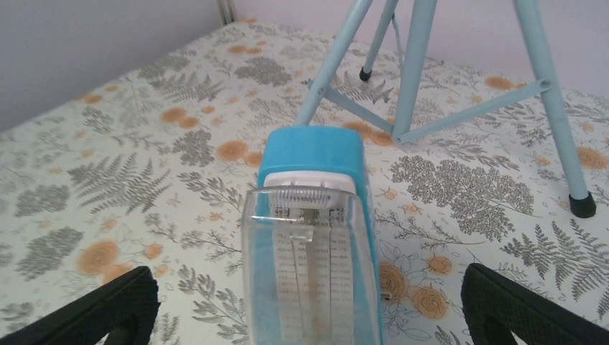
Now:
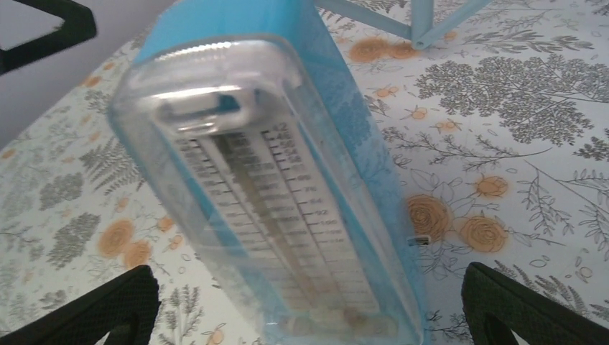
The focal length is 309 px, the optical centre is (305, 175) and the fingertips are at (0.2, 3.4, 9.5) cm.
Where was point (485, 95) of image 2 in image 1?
[442, 190]
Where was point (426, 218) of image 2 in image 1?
[387, 283]
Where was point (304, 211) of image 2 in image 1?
[332, 282]
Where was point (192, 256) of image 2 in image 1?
[176, 286]
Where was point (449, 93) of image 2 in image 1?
[415, 182]
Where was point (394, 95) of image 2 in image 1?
[372, 174]
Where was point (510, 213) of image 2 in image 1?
[452, 289]
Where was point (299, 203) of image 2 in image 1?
[331, 276]
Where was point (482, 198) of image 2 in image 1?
[432, 273]
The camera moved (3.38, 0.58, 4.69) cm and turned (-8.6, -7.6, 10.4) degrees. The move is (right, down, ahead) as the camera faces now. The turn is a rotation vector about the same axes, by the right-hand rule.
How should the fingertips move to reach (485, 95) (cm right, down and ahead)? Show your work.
Same point in image 1: (442, 190)
Lens distortion: small
Without the rotation = (442, 190) rotated by (8.6, 7.6, -10.4) degrees = (492, 112)
Disparity in y = 112 - 95 = 17 px
Pixels from centre = 112 - 175 = -63 px
Depth = (focal length * move down - pixels from centre * move ahead) / disparity = (309 * 0.58 - (-63) * 4.69) / 17 = (179.22 - (-295.47)) / 17 = 474.69 / 17 = 27.9 cm
Right of the camera = (x - centre x) * depth / focal length = (485 - 305) * 27.9 / 309 = 16.3 cm
Down from the camera = (y - centre y) * depth / focal length = (95 - 175) * 27.9 / 309 = -7.2 cm
Offset = (right, down, depth) - fingertips = (16.3, -7.2, 27.9) - (0.2, 3.4, 9.5) = (16.1, -10.6, 18.4) cm
If I closed now, would that point be between the fingertips? no
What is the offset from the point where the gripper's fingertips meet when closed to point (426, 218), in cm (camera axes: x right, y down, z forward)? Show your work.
Same point in image 1: (387, 283)
Lens distortion: small
Without the rotation = (387, 283) rotated by (8.6, 7.6, -10.4) degrees = (443, 217)
Disparity in x = 443 - 426 = 17 px
Pixels from centre = 443 - 305 = 138 px
Depth = (focal length * move right - pixels from centre * move ahead) / disparity = (309 * 3.38 - 138 * 4.69) / 17 = (1044.42 - 647.22) / 17 = 397.2 / 17 = 23.4 cm
Right of the camera = (x - centre x) * depth / focal length = (426 - 305) * 23.4 / 309 = 9.2 cm
Down from the camera = (y - centre y) * depth / focal length = (218 - 175) * 23.4 / 309 = 3.3 cm
Offset = (right, down, depth) - fingertips = (9.2, 3.3, 23.4) - (0.2, 3.4, 9.5) = (9.0, -0.1, 13.9) cm
If I closed now, would that point be between the fingertips? no
